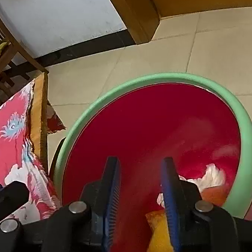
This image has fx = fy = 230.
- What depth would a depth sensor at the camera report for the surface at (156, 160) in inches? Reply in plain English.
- About 15.6 in.
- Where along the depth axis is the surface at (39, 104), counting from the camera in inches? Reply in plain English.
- Estimated at 14.6 in.
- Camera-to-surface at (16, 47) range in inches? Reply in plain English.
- Depth: 64.9 in.
